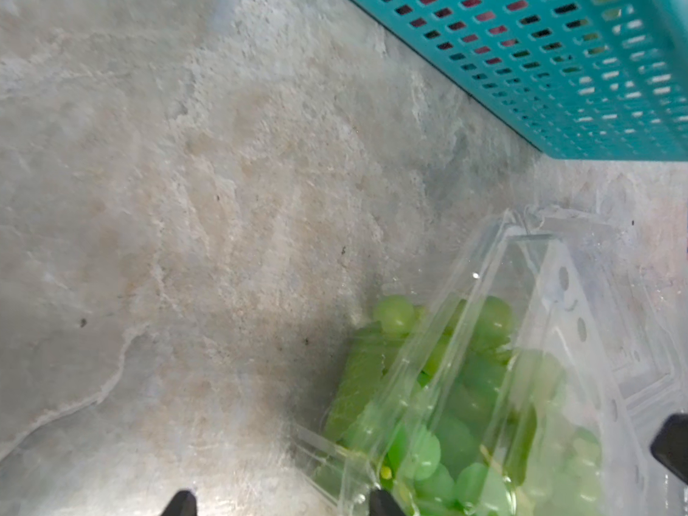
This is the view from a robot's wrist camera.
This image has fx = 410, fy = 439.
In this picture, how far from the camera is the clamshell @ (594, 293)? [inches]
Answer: 15.3 in.
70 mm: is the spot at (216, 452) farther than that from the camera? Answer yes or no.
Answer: Yes.
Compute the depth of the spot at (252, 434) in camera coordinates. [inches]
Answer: 6.0 in.
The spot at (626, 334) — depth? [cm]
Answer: 44.2 cm.
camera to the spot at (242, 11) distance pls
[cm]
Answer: 15.8 cm.
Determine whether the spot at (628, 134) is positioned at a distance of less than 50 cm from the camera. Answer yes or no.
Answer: Yes.
